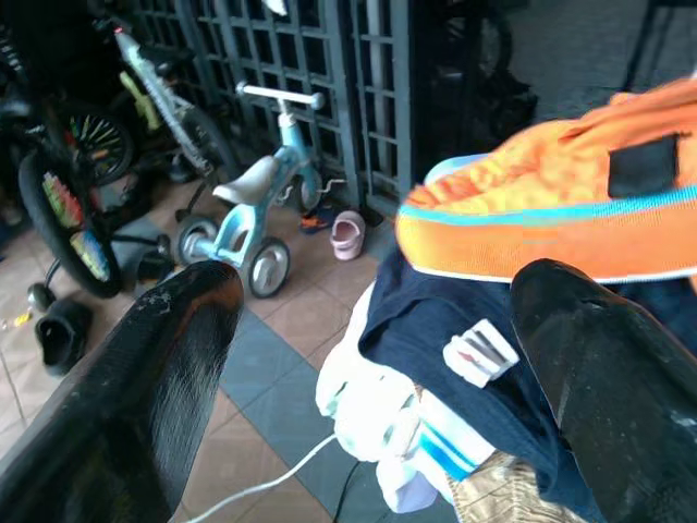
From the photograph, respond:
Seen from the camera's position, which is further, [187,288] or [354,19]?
[354,19]

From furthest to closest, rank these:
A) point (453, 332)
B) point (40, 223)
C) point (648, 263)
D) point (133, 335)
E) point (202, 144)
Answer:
point (202, 144)
point (40, 223)
point (453, 332)
point (648, 263)
point (133, 335)

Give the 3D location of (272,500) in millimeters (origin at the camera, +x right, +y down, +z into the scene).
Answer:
(-159, 462, 840)

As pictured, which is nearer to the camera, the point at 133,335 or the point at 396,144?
the point at 133,335

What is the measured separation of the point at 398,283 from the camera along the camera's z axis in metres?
0.304

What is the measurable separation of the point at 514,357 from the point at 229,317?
0.185 metres

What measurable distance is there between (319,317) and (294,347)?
0.327 ft

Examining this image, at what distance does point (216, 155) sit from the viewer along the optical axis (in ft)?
4.537

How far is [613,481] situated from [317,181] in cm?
130.8

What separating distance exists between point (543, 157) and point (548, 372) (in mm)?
214

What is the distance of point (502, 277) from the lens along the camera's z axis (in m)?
0.255

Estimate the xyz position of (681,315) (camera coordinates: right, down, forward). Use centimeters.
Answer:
(15.4, 2.6, 20.8)

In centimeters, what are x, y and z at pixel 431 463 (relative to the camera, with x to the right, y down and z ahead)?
(4.5, 12.1, 26.1)

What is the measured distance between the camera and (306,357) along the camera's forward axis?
3.414 ft

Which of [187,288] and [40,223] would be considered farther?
[40,223]

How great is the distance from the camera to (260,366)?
104.1cm

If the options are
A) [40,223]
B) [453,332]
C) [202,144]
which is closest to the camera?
[453,332]

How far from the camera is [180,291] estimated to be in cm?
7.6

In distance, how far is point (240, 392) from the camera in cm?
100.1

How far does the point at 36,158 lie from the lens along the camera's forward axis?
1.095m

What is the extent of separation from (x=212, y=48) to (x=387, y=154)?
79.6cm

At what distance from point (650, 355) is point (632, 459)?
0.015 metres

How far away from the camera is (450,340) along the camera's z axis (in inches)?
10.11
